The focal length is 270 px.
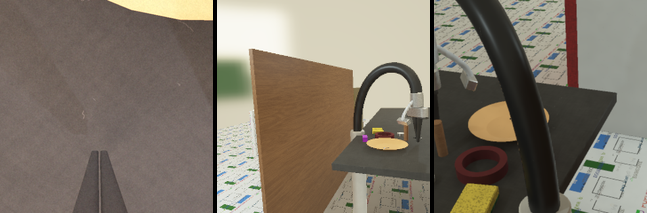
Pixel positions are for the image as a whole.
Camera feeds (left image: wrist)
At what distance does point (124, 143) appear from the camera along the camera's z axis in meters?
0.14

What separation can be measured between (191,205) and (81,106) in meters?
0.09

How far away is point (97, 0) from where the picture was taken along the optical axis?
104mm

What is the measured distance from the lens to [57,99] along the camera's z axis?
0.408ft

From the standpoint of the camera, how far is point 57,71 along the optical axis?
11.8cm

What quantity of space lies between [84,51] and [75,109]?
0.03 meters

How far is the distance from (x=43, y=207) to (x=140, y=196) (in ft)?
0.19

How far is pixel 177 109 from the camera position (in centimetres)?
12.8

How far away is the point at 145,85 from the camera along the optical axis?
0.400ft

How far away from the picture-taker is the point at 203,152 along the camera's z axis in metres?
0.14

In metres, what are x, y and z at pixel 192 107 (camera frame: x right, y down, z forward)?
(0.041, 0.001, 0.128)

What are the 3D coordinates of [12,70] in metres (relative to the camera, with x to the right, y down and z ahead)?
(-0.042, -0.016, 0.117)

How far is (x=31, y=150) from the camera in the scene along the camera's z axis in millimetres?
138

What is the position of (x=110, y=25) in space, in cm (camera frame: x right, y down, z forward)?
(0.2, -3.3, 10.9)

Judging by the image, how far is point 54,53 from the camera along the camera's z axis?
11.4cm
